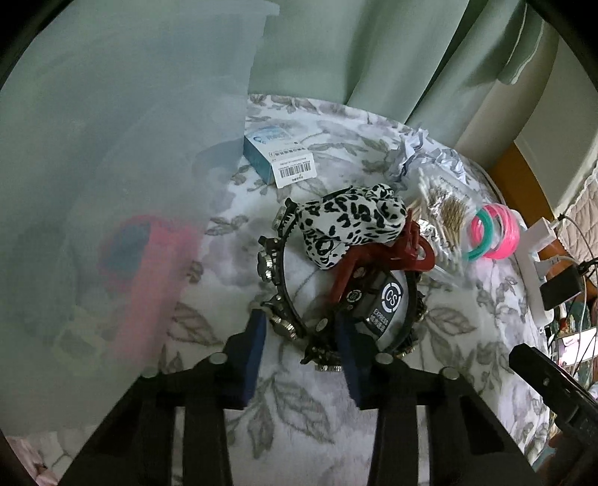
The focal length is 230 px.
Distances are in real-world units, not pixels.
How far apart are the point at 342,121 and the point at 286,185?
19.1 cm

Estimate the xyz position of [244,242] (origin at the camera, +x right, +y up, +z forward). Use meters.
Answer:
(-0.042, 0.011, 0.176)

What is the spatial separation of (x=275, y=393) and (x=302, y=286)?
76 mm

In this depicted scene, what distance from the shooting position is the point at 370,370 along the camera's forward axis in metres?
0.075

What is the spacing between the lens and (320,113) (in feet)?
1.025

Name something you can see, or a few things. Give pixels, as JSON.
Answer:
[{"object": "translucent plastic container", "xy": [112, 168]}]

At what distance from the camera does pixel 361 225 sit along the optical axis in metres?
0.114

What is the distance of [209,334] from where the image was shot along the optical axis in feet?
0.447

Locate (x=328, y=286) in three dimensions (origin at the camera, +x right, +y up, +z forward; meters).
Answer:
(0.023, -0.022, 0.165)

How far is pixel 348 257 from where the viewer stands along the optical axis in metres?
0.156

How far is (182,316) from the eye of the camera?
139mm

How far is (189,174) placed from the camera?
0.393 feet

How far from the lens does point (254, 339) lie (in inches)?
3.67

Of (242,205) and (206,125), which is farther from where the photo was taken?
(242,205)

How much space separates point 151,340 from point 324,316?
0.385ft

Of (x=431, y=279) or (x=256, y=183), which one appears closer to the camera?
(x=431, y=279)

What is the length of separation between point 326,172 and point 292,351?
18.2cm

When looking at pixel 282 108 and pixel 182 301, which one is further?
pixel 282 108
